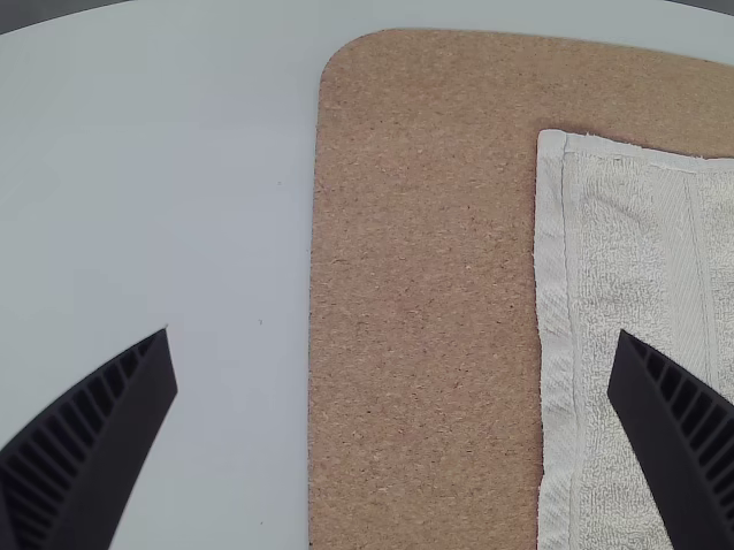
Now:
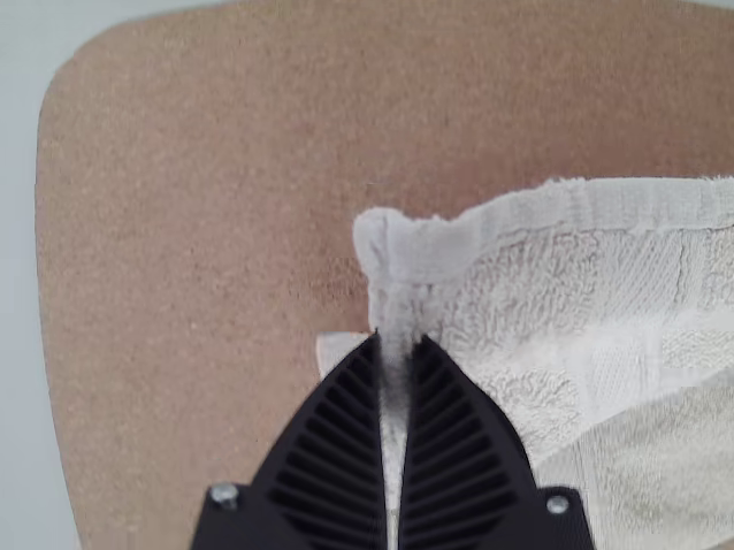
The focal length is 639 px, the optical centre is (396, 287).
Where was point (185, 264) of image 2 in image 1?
[462, 217]
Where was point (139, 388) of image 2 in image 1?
[411, 313]
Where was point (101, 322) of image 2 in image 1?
[379, 256]
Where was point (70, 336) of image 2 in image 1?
[343, 265]
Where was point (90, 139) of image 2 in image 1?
[372, 114]
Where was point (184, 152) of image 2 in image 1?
[460, 136]
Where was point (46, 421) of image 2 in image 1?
[298, 342]
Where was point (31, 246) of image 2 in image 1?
[305, 188]
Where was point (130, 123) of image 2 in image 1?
[411, 108]
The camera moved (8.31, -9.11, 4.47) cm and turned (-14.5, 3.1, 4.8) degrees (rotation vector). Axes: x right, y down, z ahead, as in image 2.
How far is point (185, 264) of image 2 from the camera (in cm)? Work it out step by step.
In image 1: (462, 217)
Lens distortion: too large to triangulate
Estimated depth ≈ 21.3 cm
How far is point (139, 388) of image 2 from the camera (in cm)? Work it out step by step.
In image 1: (411, 313)
Lens distortion: too large to triangulate
Estimated depth ≈ 21.0 cm
